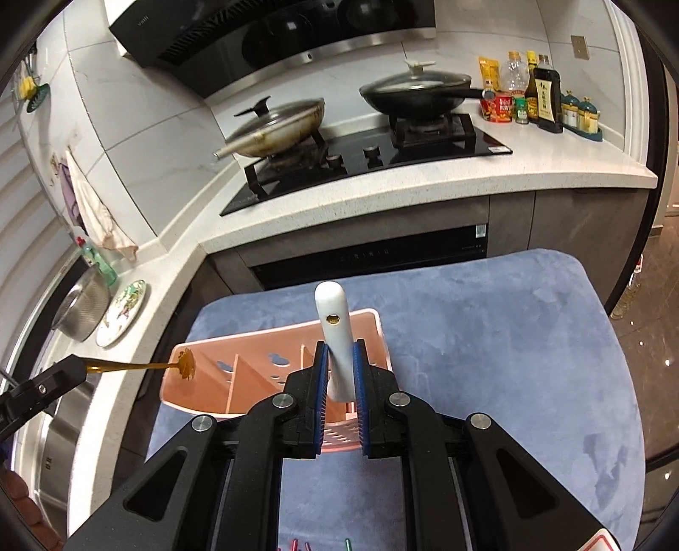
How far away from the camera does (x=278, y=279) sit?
0.678 metres

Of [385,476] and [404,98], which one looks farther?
[404,98]

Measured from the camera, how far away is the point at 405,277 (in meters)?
0.375

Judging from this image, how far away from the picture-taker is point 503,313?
0.284 meters

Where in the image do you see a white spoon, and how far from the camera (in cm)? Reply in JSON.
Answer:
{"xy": [335, 339], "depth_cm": 11.5}

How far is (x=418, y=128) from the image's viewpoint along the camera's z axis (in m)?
0.611

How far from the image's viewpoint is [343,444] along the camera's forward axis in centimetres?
22.4

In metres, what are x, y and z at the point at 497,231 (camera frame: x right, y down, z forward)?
(0.353, -0.122, 0.513)

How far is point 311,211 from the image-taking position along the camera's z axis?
51.1cm

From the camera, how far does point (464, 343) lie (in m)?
0.278

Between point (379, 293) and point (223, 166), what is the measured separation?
90.2cm

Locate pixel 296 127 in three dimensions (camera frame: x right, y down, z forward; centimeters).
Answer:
(-11.6, -40.8, 58.8)

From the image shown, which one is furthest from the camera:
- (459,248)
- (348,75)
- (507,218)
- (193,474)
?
(348,75)

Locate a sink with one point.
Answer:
(51, 445)

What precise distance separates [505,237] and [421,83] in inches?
17.59

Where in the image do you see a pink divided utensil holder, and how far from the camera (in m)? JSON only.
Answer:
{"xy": [263, 373], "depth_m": 0.223}

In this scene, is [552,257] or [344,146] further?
[344,146]

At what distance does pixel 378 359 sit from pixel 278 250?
470 mm

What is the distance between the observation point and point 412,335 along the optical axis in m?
0.308

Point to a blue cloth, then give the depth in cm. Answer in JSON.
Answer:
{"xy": [488, 348], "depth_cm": 26.3}

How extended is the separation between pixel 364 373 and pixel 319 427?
0.031 meters
